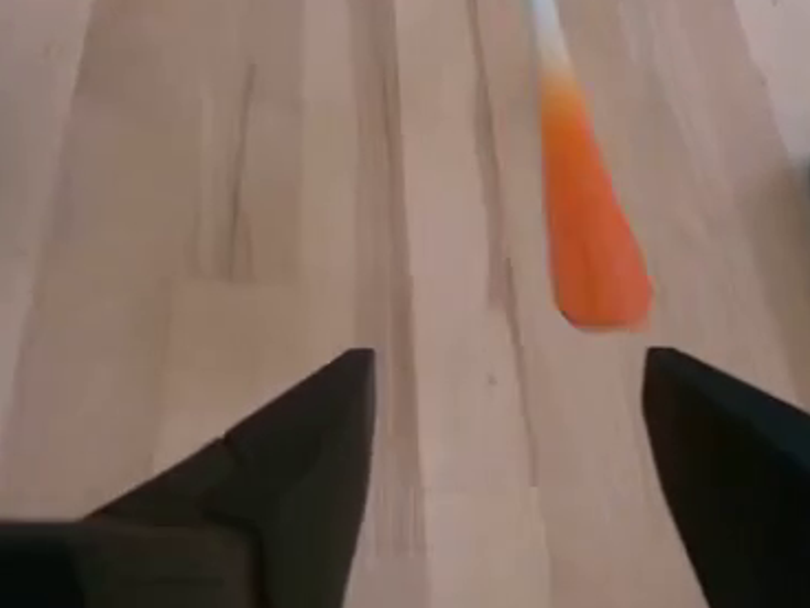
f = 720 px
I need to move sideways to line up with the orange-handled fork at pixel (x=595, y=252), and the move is 1.7 centimeters right.
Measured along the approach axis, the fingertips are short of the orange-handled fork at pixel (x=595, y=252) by 2.6 centimeters.
